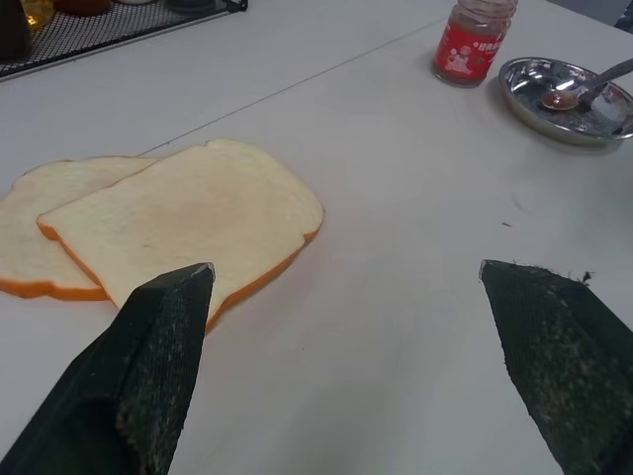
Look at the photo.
Now determine: the surface at (158, 130) or the round steel dish at (565, 87), which is farther from the camera? -> the round steel dish at (565, 87)
Determine whether the surface at (378, 83) or the surface at (564, 58) is closer to the camera. -> the surface at (378, 83)
Compared with the spoon at (584, 91), is the surface at (350, 419) closer to the camera? -> yes
